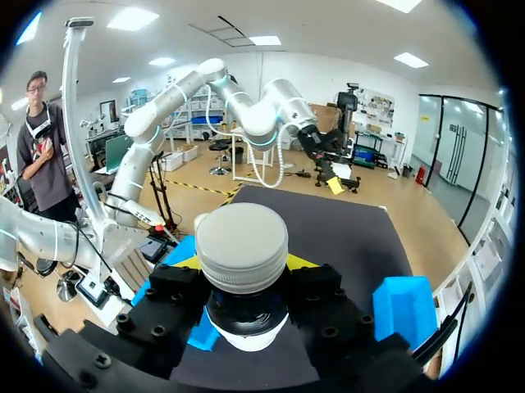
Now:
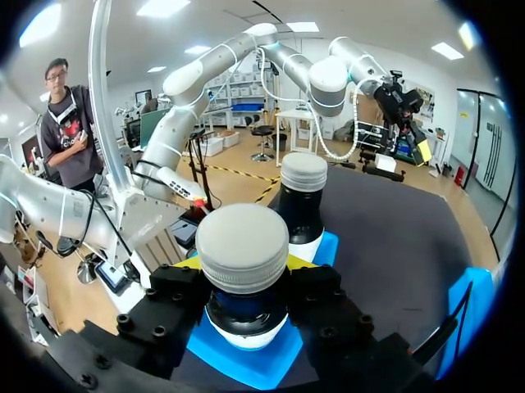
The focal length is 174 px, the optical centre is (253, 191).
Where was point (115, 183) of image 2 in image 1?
[93, 216]
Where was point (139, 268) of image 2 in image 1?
[118, 282]
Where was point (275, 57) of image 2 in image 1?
[221, 93]
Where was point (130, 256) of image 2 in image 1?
[110, 273]
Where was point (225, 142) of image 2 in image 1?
[185, 156]
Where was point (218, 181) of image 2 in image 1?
[178, 197]
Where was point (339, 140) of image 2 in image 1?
[296, 149]
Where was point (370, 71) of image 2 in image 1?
[294, 115]
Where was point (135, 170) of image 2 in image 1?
[107, 202]
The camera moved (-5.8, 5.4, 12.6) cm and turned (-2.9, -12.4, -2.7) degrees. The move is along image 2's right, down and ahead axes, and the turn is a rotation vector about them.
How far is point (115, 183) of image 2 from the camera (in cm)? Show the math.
Same point in image 1: (93, 216)
Lens distortion: too large to triangulate
Depth ≈ 31.5 cm
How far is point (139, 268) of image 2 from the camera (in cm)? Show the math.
Same point in image 1: (118, 282)
Lens distortion: too large to triangulate
Depth ≈ 34.2 cm
